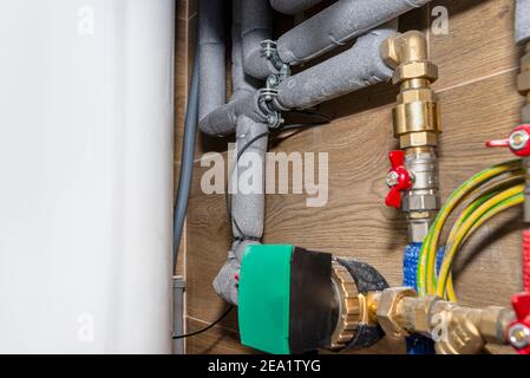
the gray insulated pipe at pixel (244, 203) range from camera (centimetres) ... 105.7
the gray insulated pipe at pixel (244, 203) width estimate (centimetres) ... 3.9
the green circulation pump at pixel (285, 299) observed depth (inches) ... 28.3
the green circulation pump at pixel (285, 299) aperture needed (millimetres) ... 93
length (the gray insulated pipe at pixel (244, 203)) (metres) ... 0.225
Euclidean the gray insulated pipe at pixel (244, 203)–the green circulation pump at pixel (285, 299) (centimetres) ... 34.9
